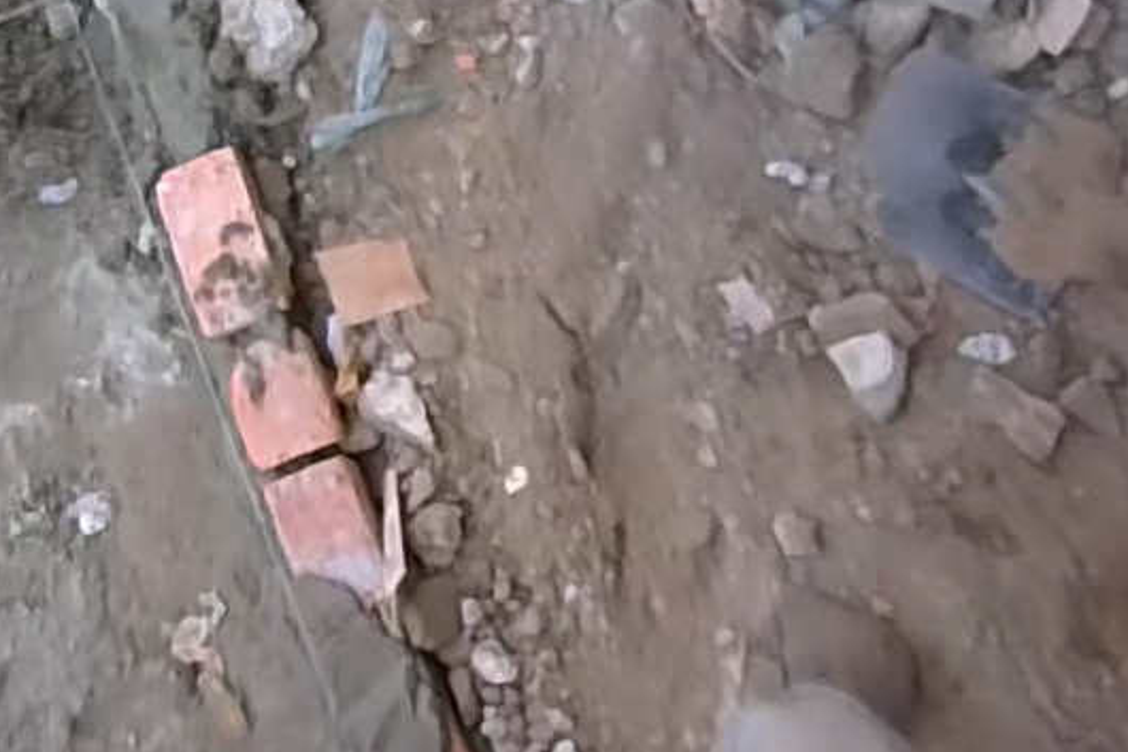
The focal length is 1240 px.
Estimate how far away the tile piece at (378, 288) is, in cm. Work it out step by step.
Endpoints: (328, 293), (414, 261)
Actual size ≈ 8.7 cm
Apparent size = √((414 − 328)² + (293 − 261)²) = 92 px
Distance = focal length × actual size / apparent size = 1240 × 8.7 / 92 = 117.3 cm
